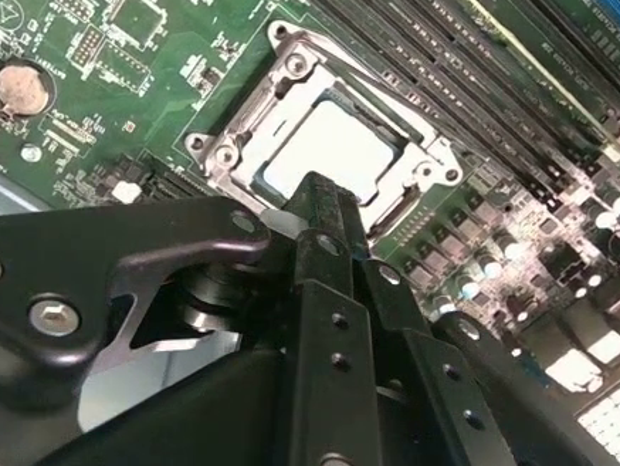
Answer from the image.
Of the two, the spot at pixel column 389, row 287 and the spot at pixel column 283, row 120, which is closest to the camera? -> the spot at pixel column 389, row 287
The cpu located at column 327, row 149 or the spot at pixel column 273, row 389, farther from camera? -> the cpu located at column 327, row 149
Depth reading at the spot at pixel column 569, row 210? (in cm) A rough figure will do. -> roughly 24cm
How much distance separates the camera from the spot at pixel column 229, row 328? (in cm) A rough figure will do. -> roughly 11cm
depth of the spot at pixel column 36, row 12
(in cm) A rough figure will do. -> roughly 21cm
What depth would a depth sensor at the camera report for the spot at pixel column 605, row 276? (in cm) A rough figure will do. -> roughly 27cm
